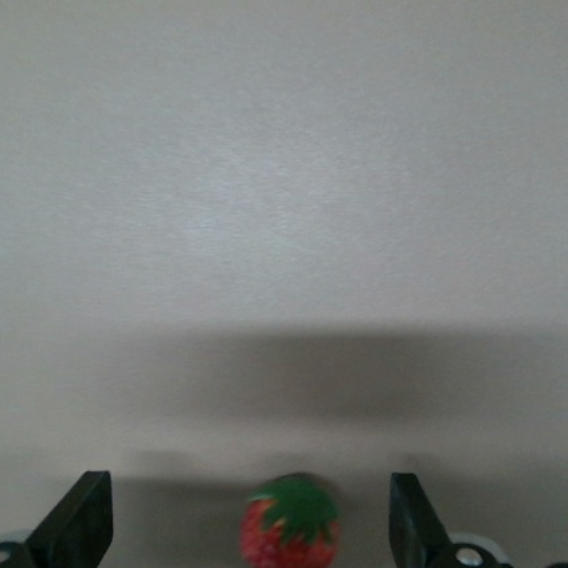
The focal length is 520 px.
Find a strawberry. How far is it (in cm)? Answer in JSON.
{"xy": [289, 549], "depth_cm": 15.7}
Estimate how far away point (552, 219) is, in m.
0.17
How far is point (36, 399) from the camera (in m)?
0.19
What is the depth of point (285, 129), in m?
0.18
